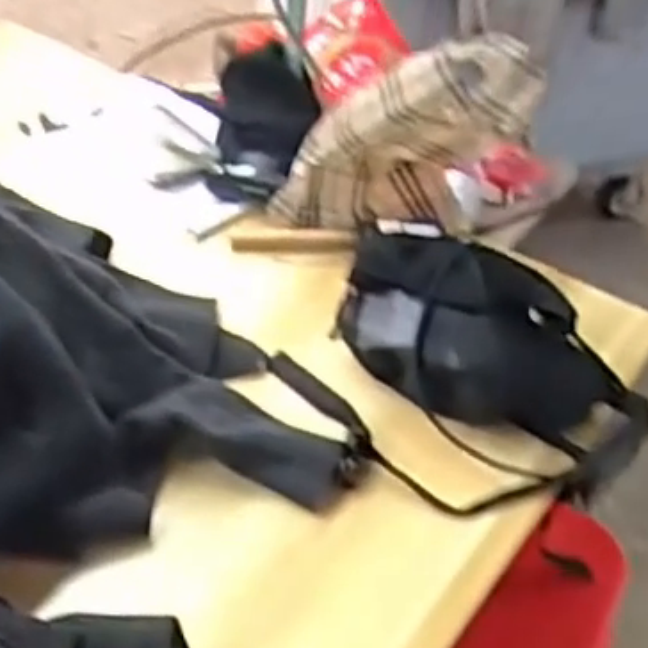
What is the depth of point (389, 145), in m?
1.021
